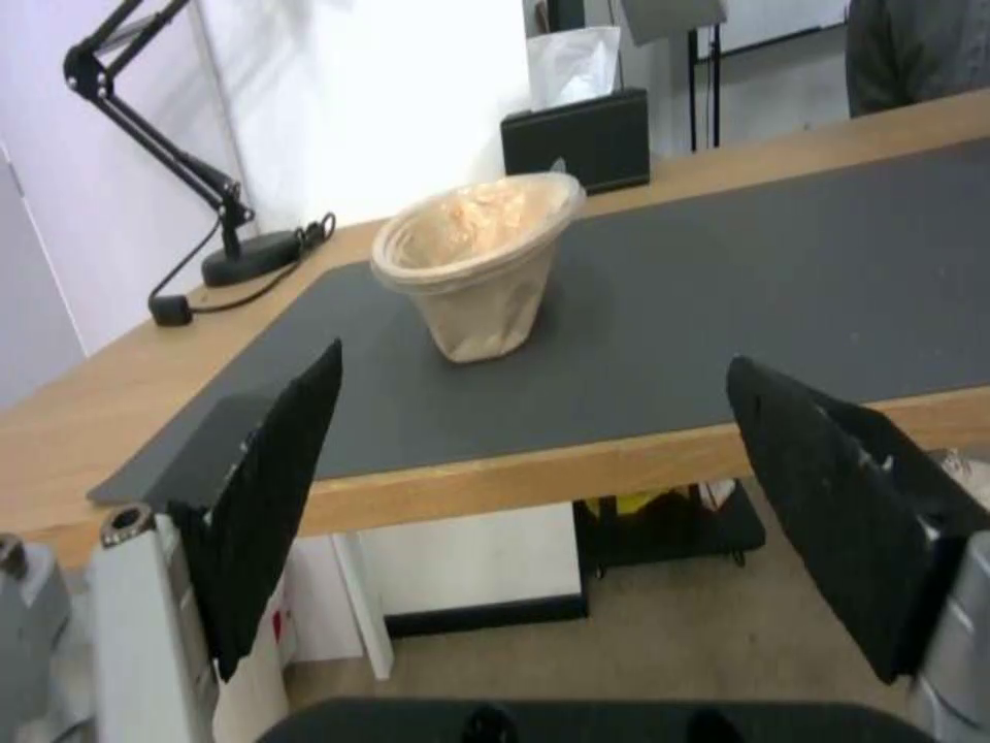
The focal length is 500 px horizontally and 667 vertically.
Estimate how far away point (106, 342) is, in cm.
99.2
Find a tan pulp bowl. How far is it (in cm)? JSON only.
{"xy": [493, 266], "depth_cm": 28.8}
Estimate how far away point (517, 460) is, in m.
0.268
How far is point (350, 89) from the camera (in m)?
0.838
